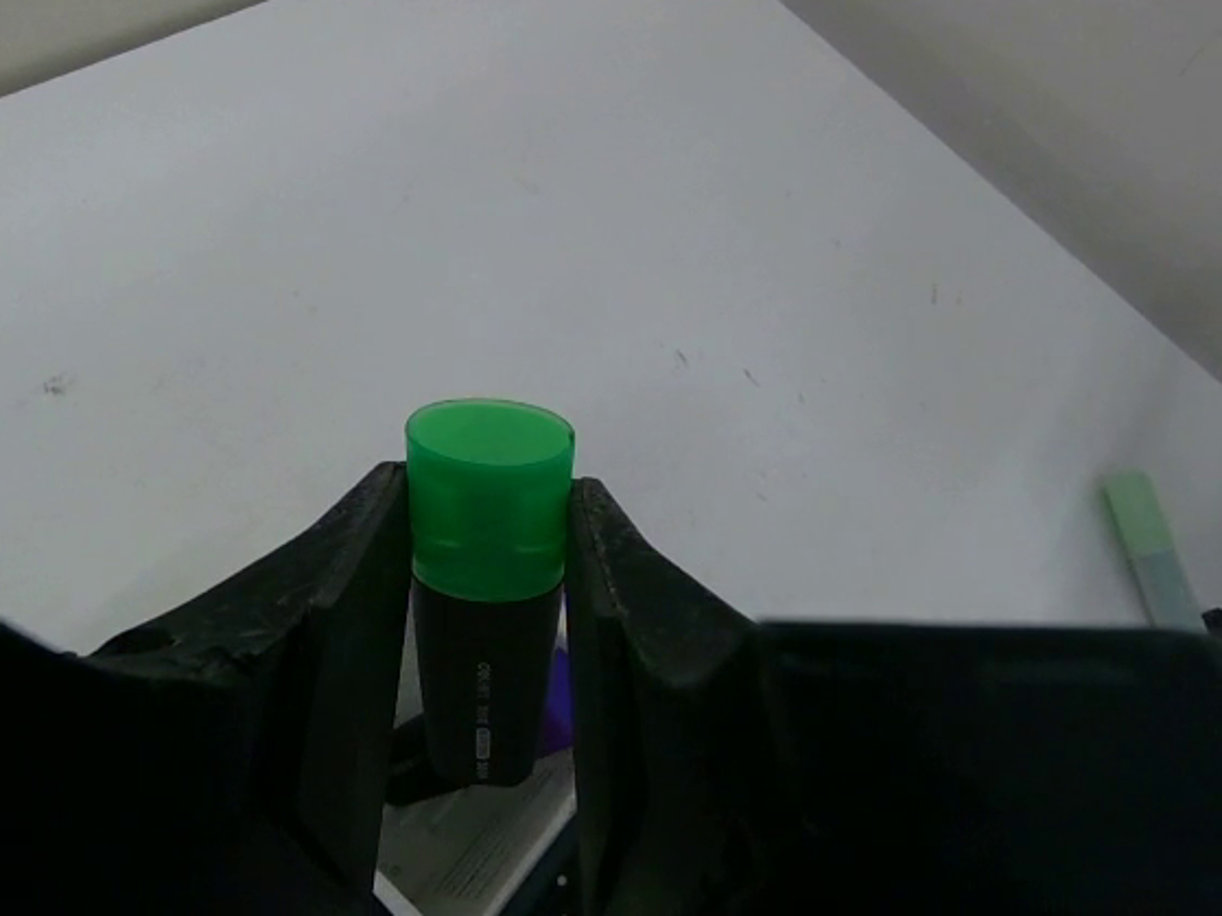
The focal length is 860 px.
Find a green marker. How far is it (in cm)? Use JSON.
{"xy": [486, 458], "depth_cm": 12.7}
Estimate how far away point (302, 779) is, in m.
0.068
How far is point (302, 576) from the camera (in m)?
0.096
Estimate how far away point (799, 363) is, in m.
0.445
